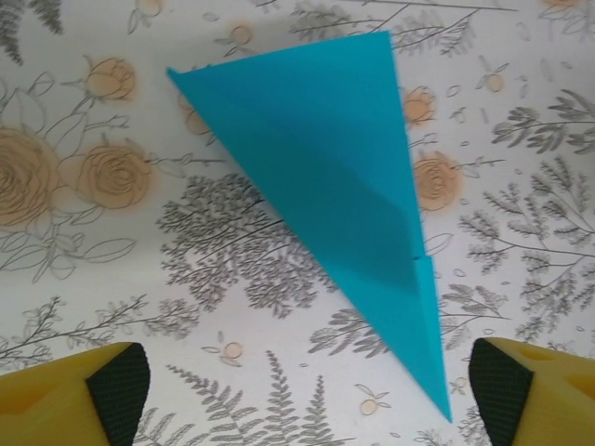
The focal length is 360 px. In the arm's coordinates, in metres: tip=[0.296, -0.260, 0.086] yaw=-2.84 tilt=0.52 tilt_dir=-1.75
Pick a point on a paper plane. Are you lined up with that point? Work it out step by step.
Paper plane: pixel (344, 168)
Where the gripper would land: (265, 300)
Error right in the picture: about 0.038 m
Error up in the picture: about 0.061 m
Picture right, in the arm's axes = (cos(yaw), sin(yaw)) = (cos(-2.84), sin(-2.84)) = (-0.955, -0.297)
Picture up, in the arm's axes = (-sin(yaw), cos(yaw)) = (0.297, -0.955)
Move = error right * picture right + error up * picture up = 0.038 * (-0.955, -0.297) + 0.061 * (0.297, -0.955) = (-0.018, -0.070) m
Target = tip + move = (0.296, -0.260) + (-0.018, -0.070) = (0.278, -0.330) m
Length of the move = sqrt((-0.018)^2 + (-0.070)^2) = 0.072 m
Lined up (within 0.02 m)? 0.072 >= 0.02, so no
